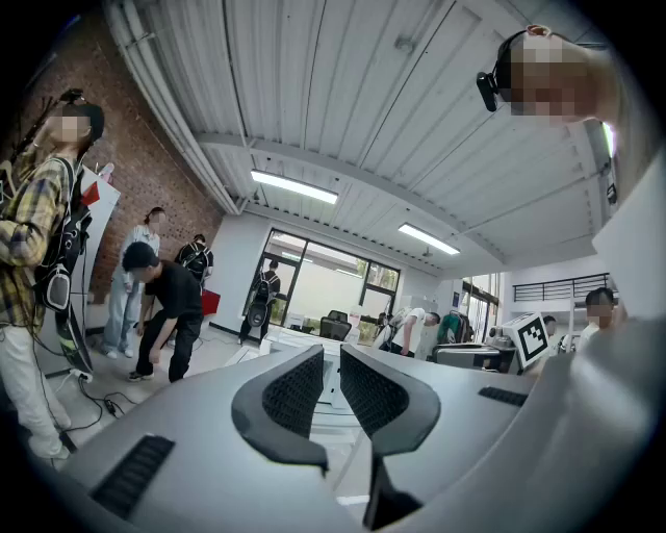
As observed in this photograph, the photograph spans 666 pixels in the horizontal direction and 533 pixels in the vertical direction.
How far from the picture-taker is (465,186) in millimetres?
1500

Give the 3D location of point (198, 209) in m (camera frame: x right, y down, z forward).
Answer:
(-2.573, -1.097, 2.345)

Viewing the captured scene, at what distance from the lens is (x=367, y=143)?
1458 mm

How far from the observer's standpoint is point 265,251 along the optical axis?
145.37 inches

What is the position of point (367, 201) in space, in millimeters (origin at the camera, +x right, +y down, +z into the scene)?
(568, -1094, 2458)

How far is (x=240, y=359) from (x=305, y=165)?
208.0 cm

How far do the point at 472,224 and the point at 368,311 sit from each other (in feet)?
10.314

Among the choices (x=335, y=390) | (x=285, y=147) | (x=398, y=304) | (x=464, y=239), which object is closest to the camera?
(x=335, y=390)

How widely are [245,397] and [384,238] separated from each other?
3771 millimetres

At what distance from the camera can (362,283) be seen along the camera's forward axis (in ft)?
13.599

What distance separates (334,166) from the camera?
5.778 ft

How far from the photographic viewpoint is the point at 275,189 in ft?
9.054

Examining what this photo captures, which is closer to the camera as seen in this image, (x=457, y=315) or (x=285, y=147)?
(x=285, y=147)

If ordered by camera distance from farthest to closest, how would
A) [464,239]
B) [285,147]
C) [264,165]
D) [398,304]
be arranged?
[398,304] > [464,239] > [264,165] > [285,147]

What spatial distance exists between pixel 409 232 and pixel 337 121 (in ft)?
5.939

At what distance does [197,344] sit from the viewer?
1.925 meters

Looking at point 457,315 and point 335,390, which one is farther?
point 457,315

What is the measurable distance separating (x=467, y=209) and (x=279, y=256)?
3876 millimetres

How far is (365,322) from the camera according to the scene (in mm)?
4106

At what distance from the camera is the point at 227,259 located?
3.223 metres

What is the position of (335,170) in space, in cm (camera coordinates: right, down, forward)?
(2.5, -120.0, 175.7)

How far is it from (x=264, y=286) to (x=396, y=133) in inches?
115.58

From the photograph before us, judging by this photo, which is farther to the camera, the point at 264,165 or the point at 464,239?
the point at 464,239
